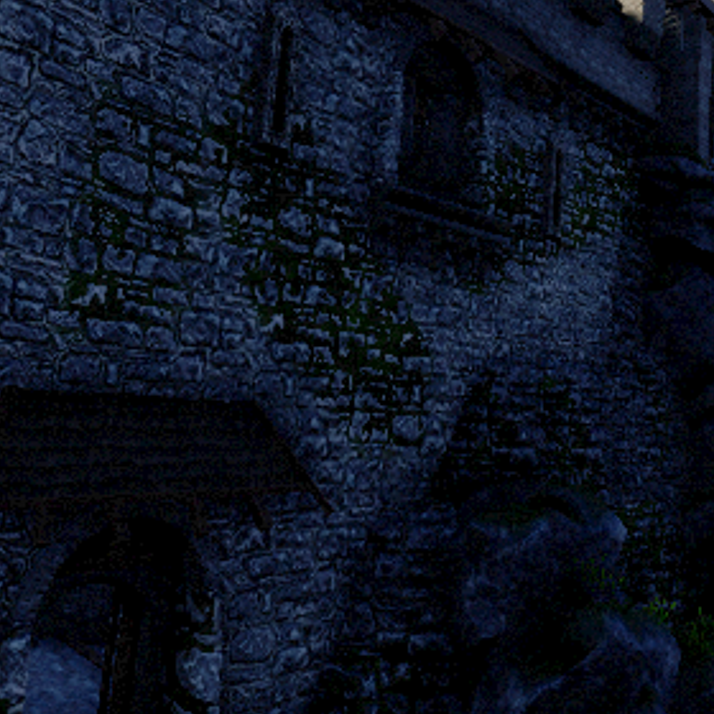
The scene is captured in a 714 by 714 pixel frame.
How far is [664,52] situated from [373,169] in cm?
1305

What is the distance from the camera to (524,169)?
1948 cm

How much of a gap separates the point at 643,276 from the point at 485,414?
8.57 meters

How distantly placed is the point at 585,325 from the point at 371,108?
371 inches

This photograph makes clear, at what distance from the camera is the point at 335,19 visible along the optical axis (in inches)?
571

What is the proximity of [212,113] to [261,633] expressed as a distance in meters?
8.59

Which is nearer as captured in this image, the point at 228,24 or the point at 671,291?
the point at 228,24

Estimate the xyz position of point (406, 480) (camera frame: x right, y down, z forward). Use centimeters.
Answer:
(92, 230, 1692)

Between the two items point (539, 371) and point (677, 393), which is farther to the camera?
point (677, 393)

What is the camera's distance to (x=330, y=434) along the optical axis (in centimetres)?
1523

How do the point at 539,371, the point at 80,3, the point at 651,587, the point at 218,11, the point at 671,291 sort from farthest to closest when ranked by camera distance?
the point at 671,291 → the point at 651,587 → the point at 539,371 → the point at 218,11 → the point at 80,3

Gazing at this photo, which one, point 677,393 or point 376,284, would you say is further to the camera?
point 677,393

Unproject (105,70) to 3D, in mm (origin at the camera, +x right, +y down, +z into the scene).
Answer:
(-3683, -4204, 11182)

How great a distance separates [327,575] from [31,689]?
5703mm

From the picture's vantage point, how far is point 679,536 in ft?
79.6

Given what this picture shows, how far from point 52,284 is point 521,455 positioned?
11.6 metres

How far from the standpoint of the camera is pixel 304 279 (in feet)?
47.5

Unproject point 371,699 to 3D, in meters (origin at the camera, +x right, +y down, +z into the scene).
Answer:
(0.17, 5.82, 15.65)

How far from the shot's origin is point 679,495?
24309 millimetres

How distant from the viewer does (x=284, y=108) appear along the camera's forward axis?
13.6 meters

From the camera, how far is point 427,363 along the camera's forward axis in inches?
676

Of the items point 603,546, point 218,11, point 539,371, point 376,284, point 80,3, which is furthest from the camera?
point 539,371

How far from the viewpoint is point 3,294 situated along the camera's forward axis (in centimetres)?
1047
